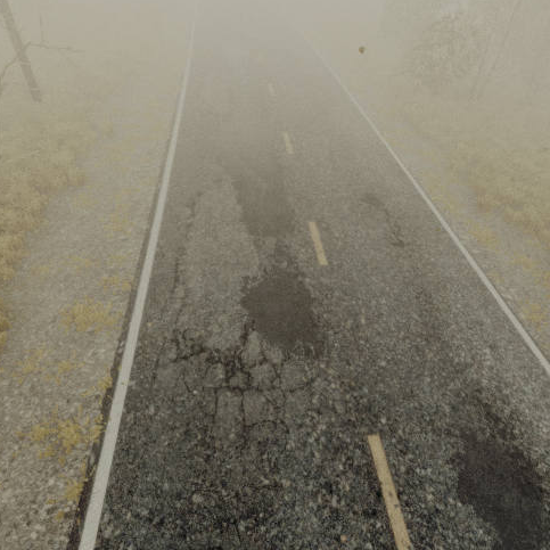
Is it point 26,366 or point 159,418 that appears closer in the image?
point 159,418

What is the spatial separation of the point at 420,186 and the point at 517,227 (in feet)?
9.32

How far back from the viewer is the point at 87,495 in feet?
15.7

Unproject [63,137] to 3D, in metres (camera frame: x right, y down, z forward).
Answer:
(-6.57, -4.31, 11.25)

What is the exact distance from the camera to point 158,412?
5.48 m

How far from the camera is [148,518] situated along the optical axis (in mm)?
4612

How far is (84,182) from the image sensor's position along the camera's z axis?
969 centimetres

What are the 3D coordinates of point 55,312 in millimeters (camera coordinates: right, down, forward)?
(-3960, 653, 6783)

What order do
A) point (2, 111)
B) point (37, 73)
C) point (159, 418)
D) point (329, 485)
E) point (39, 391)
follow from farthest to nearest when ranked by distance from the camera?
point (37, 73) → point (2, 111) → point (39, 391) → point (159, 418) → point (329, 485)

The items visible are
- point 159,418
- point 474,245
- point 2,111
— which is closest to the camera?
point 159,418

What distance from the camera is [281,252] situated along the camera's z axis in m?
7.95

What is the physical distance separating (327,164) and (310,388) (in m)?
7.31

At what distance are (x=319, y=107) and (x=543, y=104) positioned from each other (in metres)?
11.7

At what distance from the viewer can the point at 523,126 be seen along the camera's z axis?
47.0 feet

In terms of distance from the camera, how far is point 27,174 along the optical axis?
869cm

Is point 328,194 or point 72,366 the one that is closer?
point 72,366

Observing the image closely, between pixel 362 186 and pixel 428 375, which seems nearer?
pixel 428 375

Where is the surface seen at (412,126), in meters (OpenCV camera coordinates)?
(5.58, -6.00, 14.13)

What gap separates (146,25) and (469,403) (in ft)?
80.2

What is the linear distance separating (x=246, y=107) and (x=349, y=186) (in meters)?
6.05

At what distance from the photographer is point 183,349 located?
6.21m

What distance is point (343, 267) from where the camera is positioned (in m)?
7.77

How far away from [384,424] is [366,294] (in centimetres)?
255
